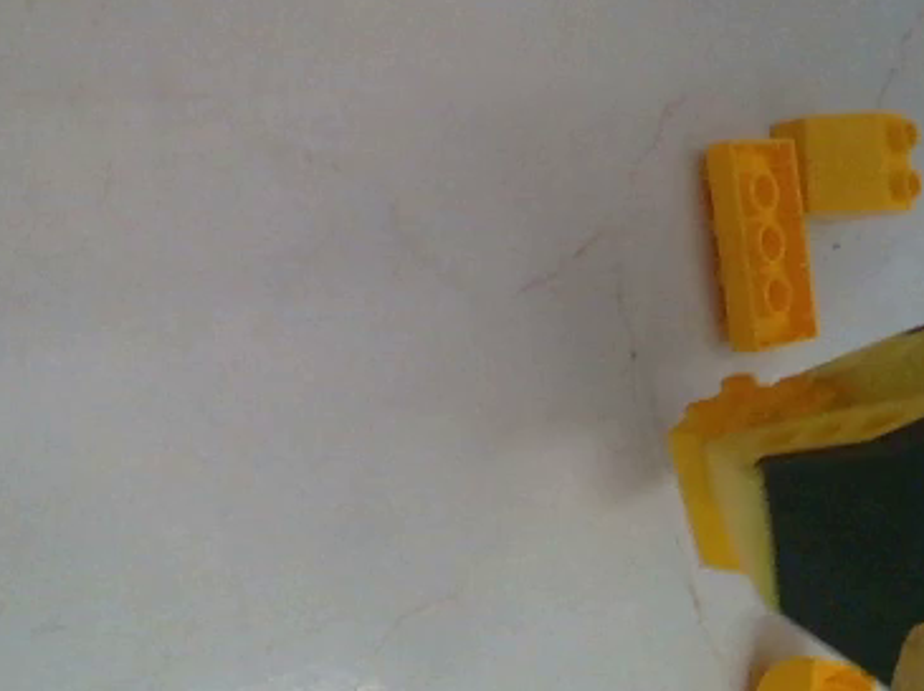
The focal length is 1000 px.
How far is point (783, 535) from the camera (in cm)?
20.2
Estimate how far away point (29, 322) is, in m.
0.19
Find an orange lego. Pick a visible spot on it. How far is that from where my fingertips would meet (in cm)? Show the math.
Where the fingertips would meet: at (392, 680), depth ~ 9.4 cm
Orange lego: at (755, 183), depth ~ 30.7 cm
Ahead = object depth - fingertip depth = 30.7 - 9.4 = 21.3 cm
Right of the fingertips ~ 11.6 cm
Down from the fingertips ~ -7.4 cm
Distance = sqrt(ahead**2 + right**2 + down**2) = sqrt(21.3**2 + 11.6**2 + (-7.4)**2) = 25.4 cm
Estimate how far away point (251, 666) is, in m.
0.21
